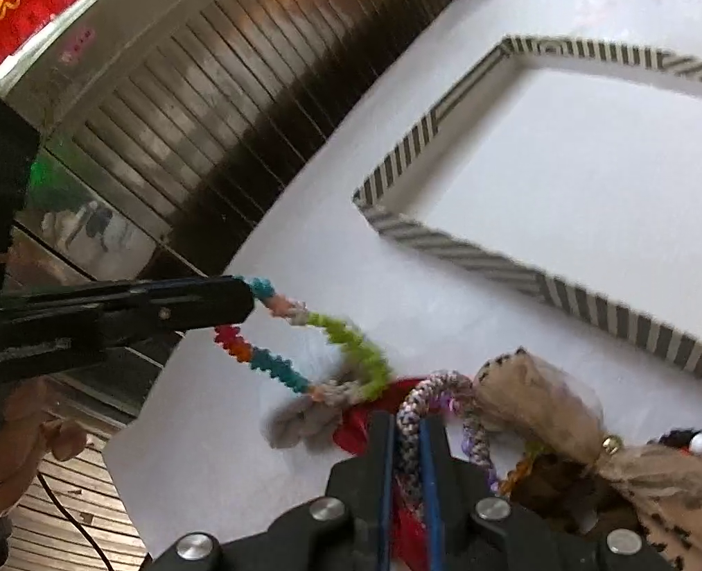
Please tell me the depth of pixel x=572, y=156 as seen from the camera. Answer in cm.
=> 25.6 cm
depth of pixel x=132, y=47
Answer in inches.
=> 13.8 in
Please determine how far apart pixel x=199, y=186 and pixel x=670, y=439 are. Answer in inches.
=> 19.2 in
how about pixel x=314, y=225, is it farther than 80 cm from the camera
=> no
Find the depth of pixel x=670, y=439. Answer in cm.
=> 13.5 cm
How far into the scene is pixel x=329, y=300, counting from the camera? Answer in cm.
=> 30.3 cm
